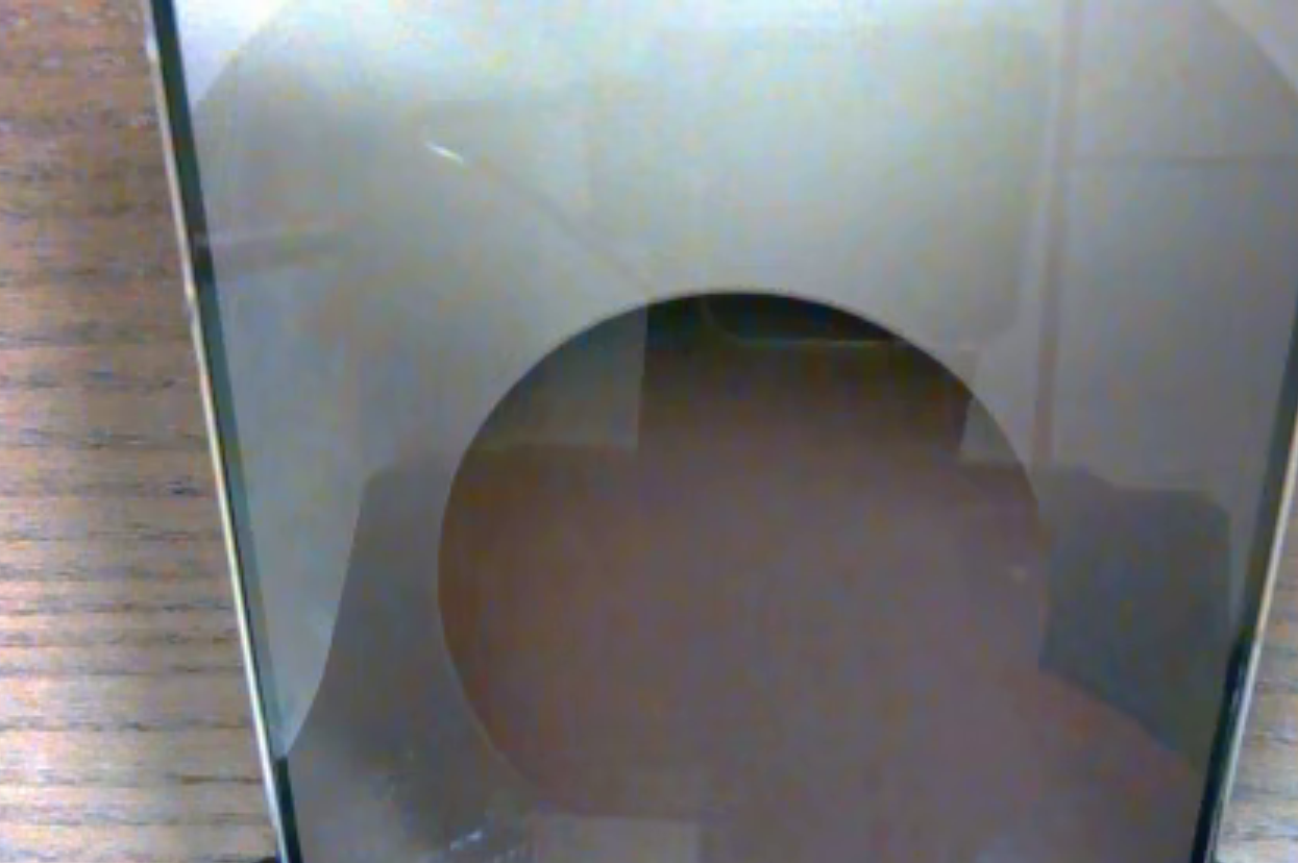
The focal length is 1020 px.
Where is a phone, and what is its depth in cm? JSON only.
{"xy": [761, 314], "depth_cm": 7.2}
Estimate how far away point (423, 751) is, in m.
0.083
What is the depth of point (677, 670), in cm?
8.1
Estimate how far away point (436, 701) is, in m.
0.081
